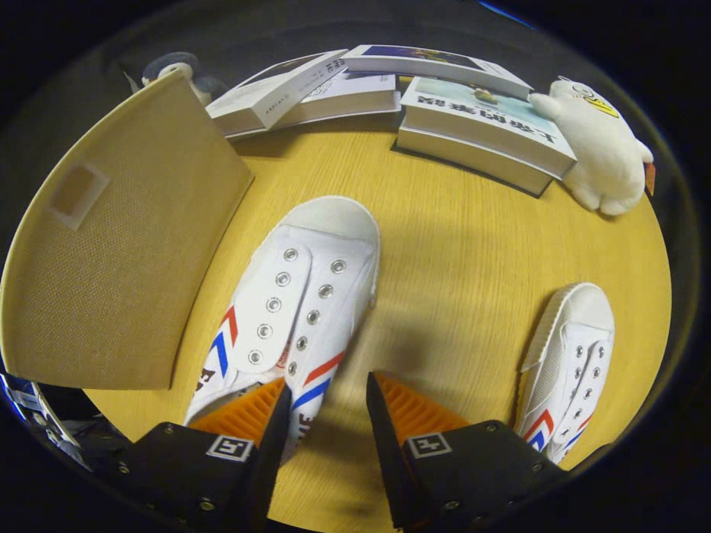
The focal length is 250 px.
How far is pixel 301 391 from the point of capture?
0.370 feet

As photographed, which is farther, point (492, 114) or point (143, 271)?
point (492, 114)

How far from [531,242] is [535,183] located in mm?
71

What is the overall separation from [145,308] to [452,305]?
0.233 m

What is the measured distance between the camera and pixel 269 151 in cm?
27.5

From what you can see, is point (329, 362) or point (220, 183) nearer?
point (329, 362)

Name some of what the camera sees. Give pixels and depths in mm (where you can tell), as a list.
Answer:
- white plush toy (599, 153)
- storage box (117, 245): 105 mm

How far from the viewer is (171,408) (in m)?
0.161

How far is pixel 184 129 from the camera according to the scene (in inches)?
5.14

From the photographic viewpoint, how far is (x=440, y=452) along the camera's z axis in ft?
0.185

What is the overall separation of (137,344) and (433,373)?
0.227m

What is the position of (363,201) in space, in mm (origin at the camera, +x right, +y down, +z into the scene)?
(8, -68, 224)

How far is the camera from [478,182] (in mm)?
218

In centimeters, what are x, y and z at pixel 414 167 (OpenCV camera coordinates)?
(6.2, -11.6, 23.4)

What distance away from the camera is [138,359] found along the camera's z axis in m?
0.130

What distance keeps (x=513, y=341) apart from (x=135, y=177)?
0.299 m

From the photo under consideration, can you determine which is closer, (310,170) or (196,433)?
(196,433)

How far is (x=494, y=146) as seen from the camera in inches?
6.93
